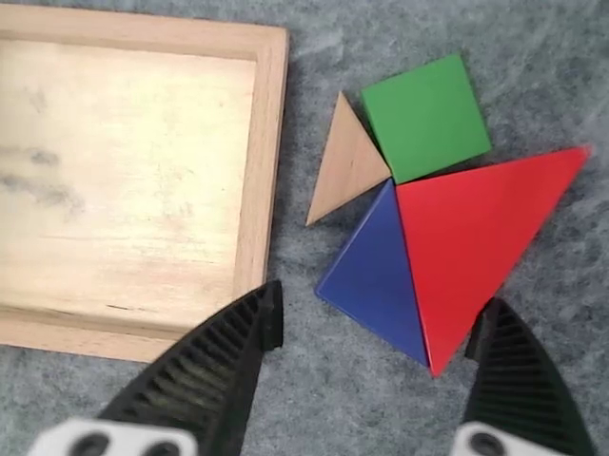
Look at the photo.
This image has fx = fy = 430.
- From this photo, how wide is the green square? I need it in m.
- 0.035 meters
- From the camera, how far is the red triangle at pixel (470, 222)? I need it in m.
- 0.148 meters
- From this vantage point, how far off is the green square? I need it in m.
- 0.148 meters
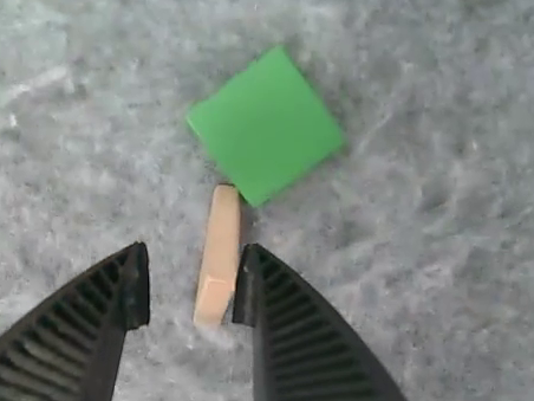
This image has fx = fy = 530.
- From the camera, how far is the green square? I need it in m.
- 0.163 meters
